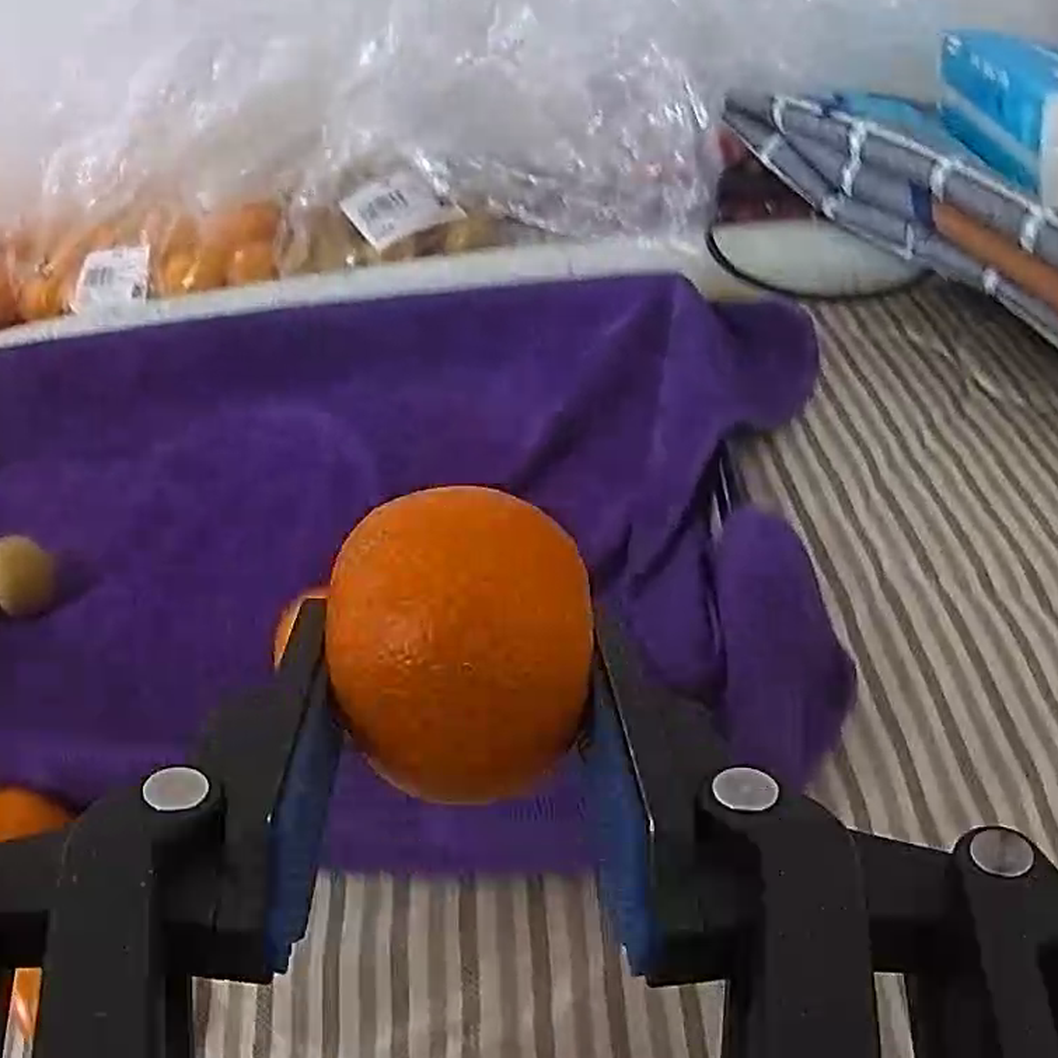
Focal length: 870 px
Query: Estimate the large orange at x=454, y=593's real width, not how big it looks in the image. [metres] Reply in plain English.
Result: The physical width of the large orange at x=454, y=593 comes out to 0.032 metres.
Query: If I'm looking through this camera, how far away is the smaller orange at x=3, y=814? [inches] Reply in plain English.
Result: The camera sees the smaller orange at x=3, y=814 at a depth of 6.7 inches.
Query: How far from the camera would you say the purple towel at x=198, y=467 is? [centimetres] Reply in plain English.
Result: The estimated depth of the purple towel at x=198, y=467 from the camera is 32.1 centimetres.
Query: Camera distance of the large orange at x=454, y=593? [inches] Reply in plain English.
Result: The large orange at x=454, y=593 is at a depth of 3.9 inches.
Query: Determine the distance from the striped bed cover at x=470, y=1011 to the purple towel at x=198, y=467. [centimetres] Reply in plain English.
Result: The purple towel at x=198, y=467 lies at a distance from the striped bed cover at x=470, y=1011 of about 22.3 centimetres.
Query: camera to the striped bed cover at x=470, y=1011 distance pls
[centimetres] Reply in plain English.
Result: The estimated depth of the striped bed cover at x=470, y=1011 from the camera is 15.5 centimetres.
